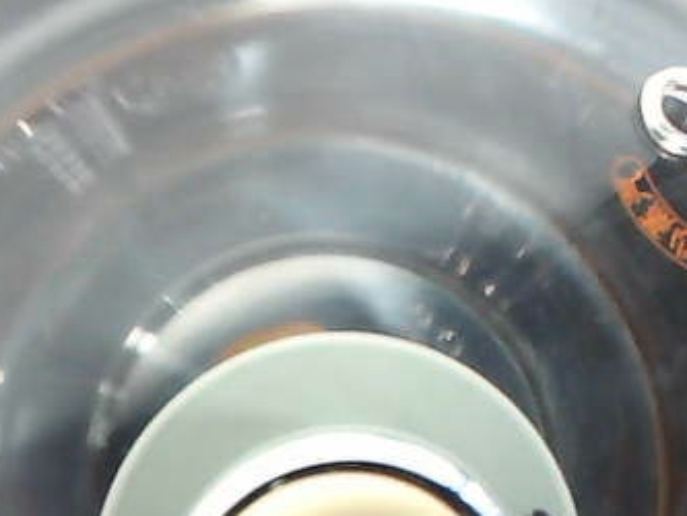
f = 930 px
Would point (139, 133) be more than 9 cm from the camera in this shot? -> yes
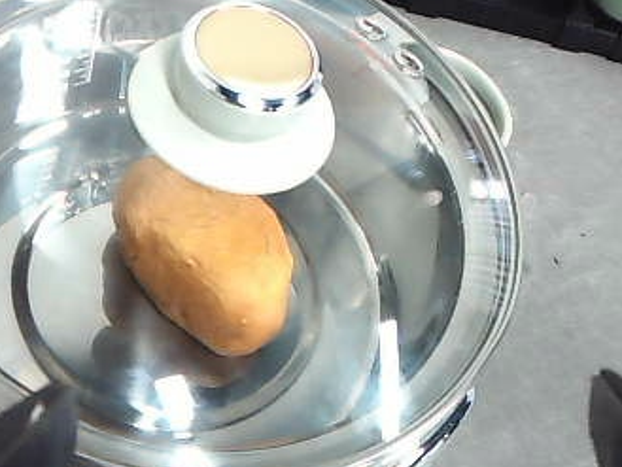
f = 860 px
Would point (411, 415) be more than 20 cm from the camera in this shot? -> yes
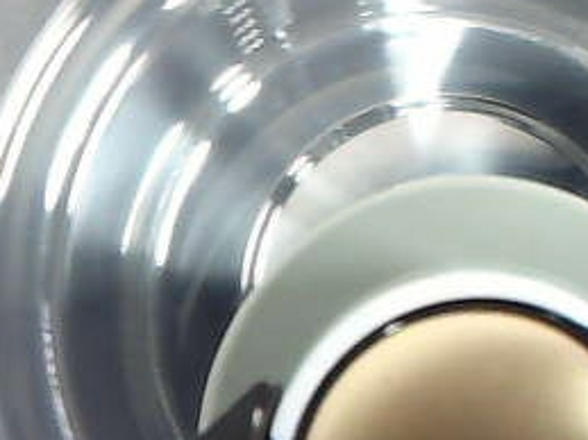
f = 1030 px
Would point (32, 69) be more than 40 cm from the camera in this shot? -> no
